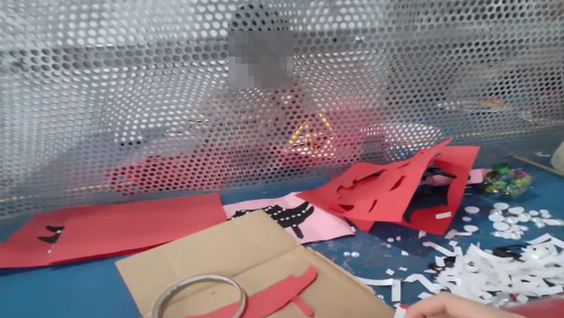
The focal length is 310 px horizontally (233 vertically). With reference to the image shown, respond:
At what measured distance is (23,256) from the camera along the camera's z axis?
38.5 centimetres

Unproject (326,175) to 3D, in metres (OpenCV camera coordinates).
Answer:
(0.078, 0.041, 0.545)

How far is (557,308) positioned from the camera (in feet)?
0.71

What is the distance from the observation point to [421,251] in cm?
32.0

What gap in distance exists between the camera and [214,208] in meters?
0.47

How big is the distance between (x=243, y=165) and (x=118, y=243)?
26.0cm

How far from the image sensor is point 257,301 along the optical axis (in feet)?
0.87

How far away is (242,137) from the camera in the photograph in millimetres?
610

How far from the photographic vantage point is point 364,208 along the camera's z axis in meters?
0.38

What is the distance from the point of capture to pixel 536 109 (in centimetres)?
65.8

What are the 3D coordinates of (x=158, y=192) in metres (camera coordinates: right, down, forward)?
(-0.201, 0.078, 0.536)

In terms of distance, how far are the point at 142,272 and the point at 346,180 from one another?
32.5 cm

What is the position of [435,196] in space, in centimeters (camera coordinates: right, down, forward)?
(22.7, 7.2, 44.0)

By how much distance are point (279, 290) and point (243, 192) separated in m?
0.27

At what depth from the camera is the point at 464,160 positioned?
0.37 meters

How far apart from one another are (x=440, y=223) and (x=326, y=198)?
0.16 metres

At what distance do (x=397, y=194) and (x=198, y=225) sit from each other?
0.27 meters

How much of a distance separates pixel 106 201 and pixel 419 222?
0.49 metres
